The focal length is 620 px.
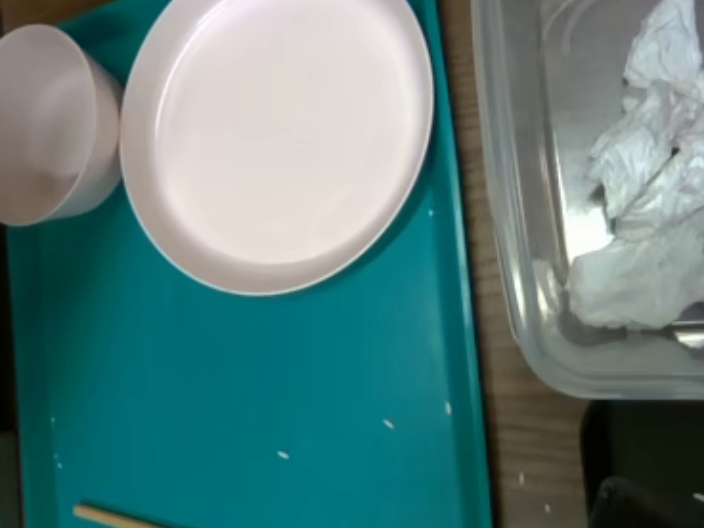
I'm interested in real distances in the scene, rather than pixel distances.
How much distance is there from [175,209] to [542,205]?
0.203 m

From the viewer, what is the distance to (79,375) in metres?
0.393

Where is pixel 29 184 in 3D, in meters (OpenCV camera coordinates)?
(-0.211, -0.052, 0.389)

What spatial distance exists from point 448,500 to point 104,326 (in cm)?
23.5

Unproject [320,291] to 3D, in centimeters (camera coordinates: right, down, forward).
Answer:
(-1.8, 1.5, 33.3)

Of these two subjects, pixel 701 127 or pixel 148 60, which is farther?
pixel 148 60

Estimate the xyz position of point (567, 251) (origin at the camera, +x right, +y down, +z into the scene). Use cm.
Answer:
(9.5, -0.5, 28.7)

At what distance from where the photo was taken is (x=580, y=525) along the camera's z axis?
0.937 ft

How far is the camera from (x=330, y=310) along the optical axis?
13.02 inches

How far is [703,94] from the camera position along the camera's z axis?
24.5 centimetres

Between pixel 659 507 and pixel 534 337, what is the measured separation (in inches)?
4.79

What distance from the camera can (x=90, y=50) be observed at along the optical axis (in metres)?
0.399

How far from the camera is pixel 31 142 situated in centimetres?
39.8

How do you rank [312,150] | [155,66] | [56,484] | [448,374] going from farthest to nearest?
1. [56,484]
2. [155,66]
3. [312,150]
4. [448,374]

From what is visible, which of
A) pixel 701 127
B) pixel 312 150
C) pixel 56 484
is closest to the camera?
pixel 701 127

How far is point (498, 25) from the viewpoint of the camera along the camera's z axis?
0.213 metres

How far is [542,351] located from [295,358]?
165mm

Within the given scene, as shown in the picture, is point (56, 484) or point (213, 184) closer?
point (213, 184)

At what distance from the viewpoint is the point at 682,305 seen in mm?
254

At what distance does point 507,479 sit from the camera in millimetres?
298

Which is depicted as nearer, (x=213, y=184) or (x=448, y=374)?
(x=448, y=374)

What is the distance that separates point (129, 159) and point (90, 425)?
175 mm

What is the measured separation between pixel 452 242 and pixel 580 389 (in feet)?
0.407
